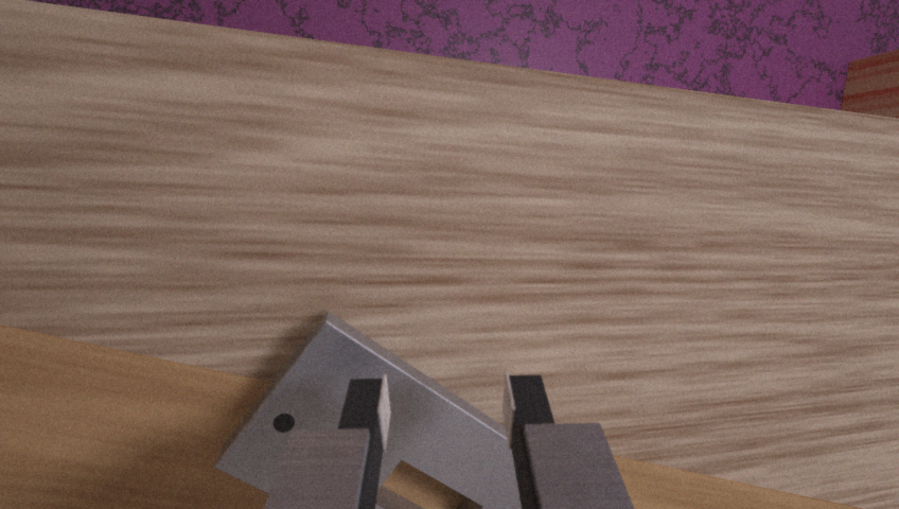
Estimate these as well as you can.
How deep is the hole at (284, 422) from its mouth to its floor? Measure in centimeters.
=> 0.9
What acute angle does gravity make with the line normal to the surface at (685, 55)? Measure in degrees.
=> 0
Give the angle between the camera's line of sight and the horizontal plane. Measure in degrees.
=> 73
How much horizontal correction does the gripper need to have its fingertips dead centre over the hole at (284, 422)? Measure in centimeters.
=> 5.6
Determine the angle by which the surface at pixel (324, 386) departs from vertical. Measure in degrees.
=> 90
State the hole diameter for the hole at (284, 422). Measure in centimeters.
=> 0.7
